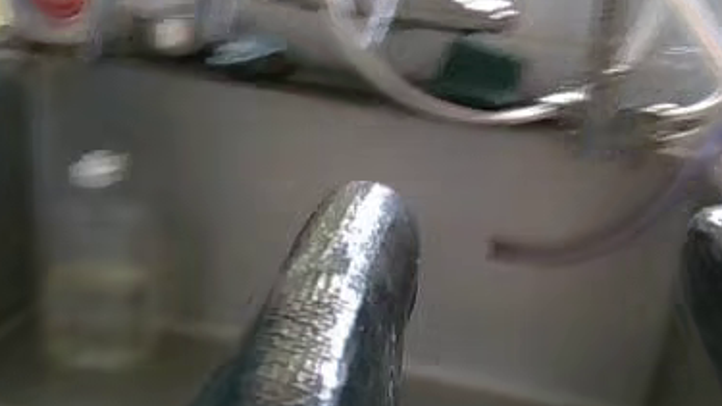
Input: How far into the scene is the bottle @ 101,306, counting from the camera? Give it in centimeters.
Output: It's about 57.3 cm away.
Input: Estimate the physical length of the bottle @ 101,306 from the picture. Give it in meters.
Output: Maybe 0.168 m.
